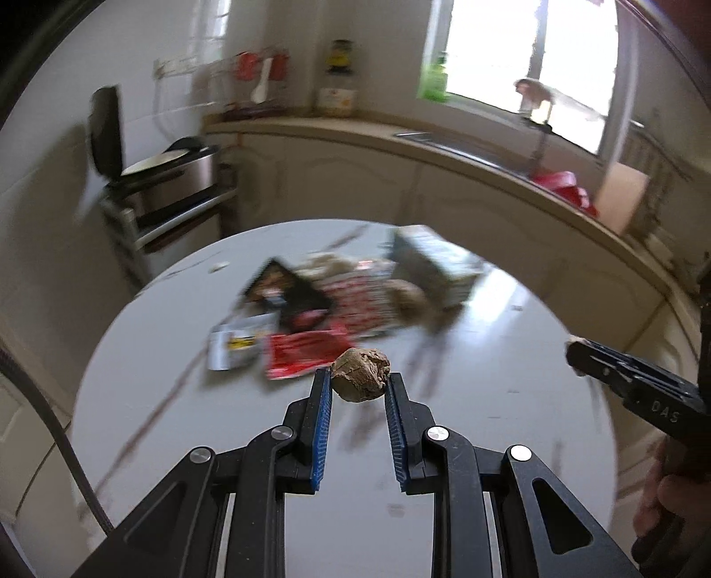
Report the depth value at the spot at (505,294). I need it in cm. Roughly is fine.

41 cm

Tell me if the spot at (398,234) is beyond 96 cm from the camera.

No

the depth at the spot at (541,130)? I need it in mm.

806 mm

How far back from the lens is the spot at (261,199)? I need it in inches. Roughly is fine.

41 in

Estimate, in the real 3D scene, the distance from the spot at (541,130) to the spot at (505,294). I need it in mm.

930 mm

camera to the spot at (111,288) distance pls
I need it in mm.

880 mm

